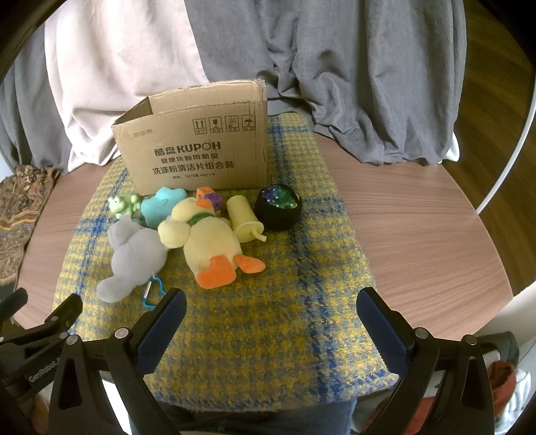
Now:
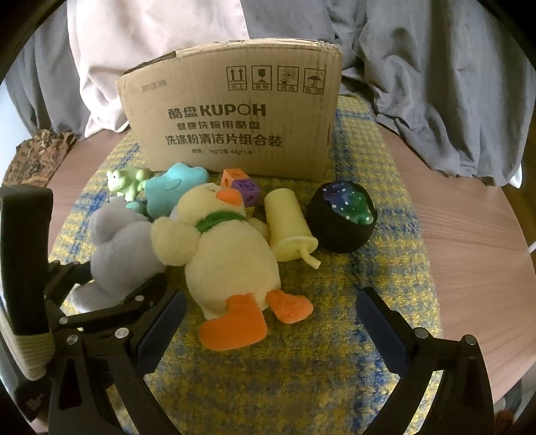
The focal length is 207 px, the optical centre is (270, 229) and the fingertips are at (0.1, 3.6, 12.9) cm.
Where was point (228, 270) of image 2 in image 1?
[209, 242]
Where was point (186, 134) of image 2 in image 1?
[168, 166]
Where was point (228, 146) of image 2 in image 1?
[198, 172]
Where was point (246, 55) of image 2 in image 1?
[204, 111]
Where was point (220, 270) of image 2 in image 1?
[204, 243]
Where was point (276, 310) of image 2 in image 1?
[240, 265]
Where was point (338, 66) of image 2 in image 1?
[262, 109]
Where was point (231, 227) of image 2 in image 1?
[208, 220]
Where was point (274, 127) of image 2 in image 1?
[227, 155]
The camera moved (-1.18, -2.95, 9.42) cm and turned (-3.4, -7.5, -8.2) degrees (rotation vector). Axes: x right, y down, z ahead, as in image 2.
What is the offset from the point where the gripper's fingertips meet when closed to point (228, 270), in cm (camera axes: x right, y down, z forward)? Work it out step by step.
Same point in image 1: (209, 242)
Lens distortion: small
Without the rotation = (209, 242) rotated by (3.4, 7.5, 8.2) degrees = (237, 223)
Disparity in y = 223 - 270 = -47 px
Pixels from centre = 223 - 229 = -6 px
Depth = (focal length · move down - pixels from centre · move ahead) / disparity = (207 · (-2.95) - (-6) · 9.42) / (-47) = (-610.65 - (-56.52)) / (-47) = -554.13 / (-47) = 11.8 cm
Right of the camera = (x - centre x) · depth / focal length = (228 - 270) · 11.8 / 207 = -2.4 cm
Down from the camera = (y - centre y) · depth / focal length = (270 - 229) · 11.8 / 207 = 2.3 cm
Offset = (right, down, depth) - fingertips = (-2.4, 2.3, 11.8) - (0.1, 3.6, 12.9) = (-2.5, -1.3, -1.1) cm
Would closing now pinch that exact spot? maybe
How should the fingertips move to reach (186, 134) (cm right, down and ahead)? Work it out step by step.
Same point in image 1: (168, 166)
Lens distortion: too large to triangulate
Depth ≈ 19.3 cm
Right of the camera ≈ -9.0 cm
Down from the camera ≈ -10.3 cm
Offset = (right, down, depth) - fingertips = (-9.0, -10.3, 19.3) - (0.1, 3.6, 12.9) = (-9.1, -13.9, 6.4) cm
Would closing now pinch that exact spot? no
